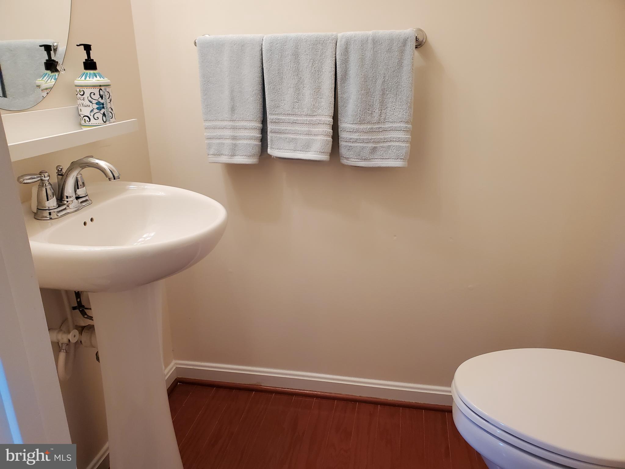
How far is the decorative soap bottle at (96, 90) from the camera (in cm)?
113.9
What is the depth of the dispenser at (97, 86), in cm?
113.9
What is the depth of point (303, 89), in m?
1.29
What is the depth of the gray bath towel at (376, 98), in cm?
130.0
